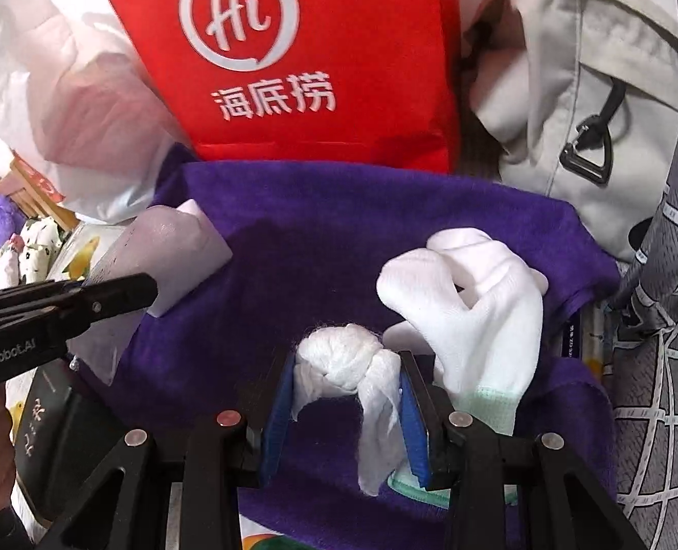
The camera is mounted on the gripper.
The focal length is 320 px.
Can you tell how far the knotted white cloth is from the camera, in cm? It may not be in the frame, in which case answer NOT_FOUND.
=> about 10.6 centimeters
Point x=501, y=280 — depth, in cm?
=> about 10.1 centimeters
